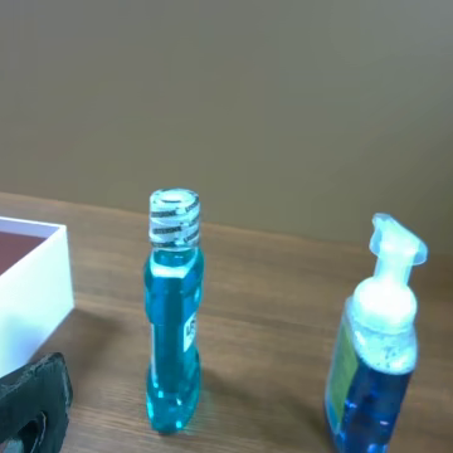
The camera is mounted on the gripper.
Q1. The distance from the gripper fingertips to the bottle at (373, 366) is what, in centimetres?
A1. 17.9 cm.

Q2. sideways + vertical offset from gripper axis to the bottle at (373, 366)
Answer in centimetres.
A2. Right: 6.0 cm; down: 11.5 cm.

